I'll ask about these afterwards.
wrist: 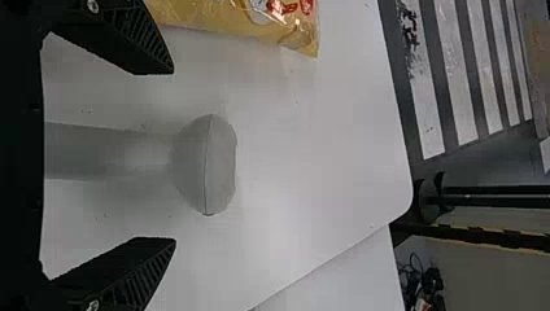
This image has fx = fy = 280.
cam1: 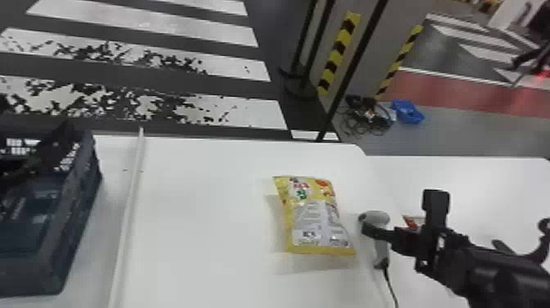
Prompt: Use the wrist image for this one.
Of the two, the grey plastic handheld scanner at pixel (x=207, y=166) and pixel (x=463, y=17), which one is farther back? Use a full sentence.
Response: Of the two, the grey plastic handheld scanner at pixel (x=207, y=166) and pixel (x=463, y=17), the farther is pixel (x=463, y=17).

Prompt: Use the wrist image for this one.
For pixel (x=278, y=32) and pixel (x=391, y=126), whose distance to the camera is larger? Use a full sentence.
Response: Of pixel (x=278, y=32) and pixel (x=391, y=126), the one farther from the camera is pixel (x=391, y=126).

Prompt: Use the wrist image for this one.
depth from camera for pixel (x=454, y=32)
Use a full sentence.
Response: Pixel (x=454, y=32) is at a depth of 2.78 meters.

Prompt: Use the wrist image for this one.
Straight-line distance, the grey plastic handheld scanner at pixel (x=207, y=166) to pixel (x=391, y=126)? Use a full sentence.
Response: The Euclidean distance from the grey plastic handheld scanner at pixel (x=207, y=166) to pixel (x=391, y=126) measures 0.34 meters.

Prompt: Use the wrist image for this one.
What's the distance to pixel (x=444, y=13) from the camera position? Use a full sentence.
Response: Measured from the camera, pixel (x=444, y=13) is 2.67 meters away.

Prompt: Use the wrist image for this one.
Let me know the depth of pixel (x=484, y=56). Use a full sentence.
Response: The estimated depth of pixel (x=484, y=56) from the camera is 3.32 meters.

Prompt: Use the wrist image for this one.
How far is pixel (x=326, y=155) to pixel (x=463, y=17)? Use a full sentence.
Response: Measured point to point, pixel (x=326, y=155) and pixel (x=463, y=17) are 3.60 meters apart.

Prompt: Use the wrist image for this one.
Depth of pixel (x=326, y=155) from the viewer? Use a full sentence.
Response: Looking through the camera, pixel (x=326, y=155) is about 0.33 meters away.

